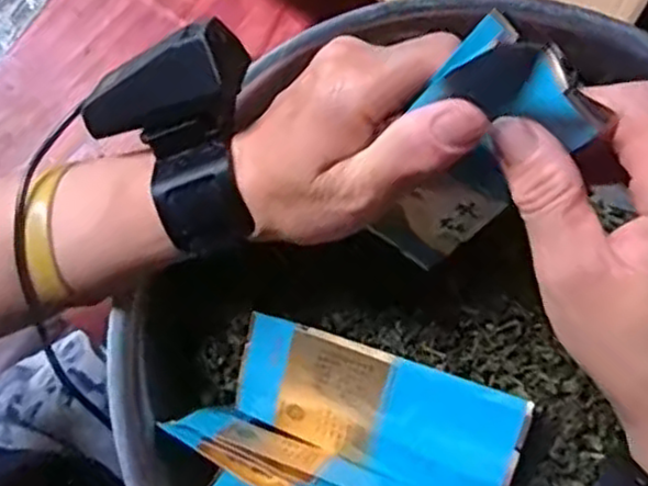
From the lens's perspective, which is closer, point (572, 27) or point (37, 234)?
point (37, 234)

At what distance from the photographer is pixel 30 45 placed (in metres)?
0.482

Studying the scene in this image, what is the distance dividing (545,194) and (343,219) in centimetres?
7.4

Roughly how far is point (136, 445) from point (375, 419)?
0.349 feet

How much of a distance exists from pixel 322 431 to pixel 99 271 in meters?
0.127

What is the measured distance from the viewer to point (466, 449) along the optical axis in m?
0.344

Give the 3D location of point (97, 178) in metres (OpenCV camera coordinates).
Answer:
(-0.097, -0.028, 0.330)

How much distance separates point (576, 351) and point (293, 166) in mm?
117

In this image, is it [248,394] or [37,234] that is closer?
[37,234]

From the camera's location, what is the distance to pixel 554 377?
13.62 inches

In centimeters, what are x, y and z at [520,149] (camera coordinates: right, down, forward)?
(6.6, -3.1, 25.9)

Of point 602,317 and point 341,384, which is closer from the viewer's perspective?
point 602,317

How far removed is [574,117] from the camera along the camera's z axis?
24.5cm

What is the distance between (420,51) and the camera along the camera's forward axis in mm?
266

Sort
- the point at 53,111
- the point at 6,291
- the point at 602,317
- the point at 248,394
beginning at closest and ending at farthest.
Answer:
1. the point at 602,317
2. the point at 6,291
3. the point at 248,394
4. the point at 53,111

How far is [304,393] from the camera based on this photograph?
0.365 m

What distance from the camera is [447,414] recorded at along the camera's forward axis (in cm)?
34.6

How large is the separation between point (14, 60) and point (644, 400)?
40.9cm

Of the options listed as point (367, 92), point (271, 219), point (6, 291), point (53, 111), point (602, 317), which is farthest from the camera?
point (53, 111)

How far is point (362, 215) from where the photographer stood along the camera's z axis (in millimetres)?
286

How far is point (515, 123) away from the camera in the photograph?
0.848 ft

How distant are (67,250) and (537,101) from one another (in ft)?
0.644

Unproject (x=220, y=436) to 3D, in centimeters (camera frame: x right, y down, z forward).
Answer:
(-4.6, 8.5, 34.9)
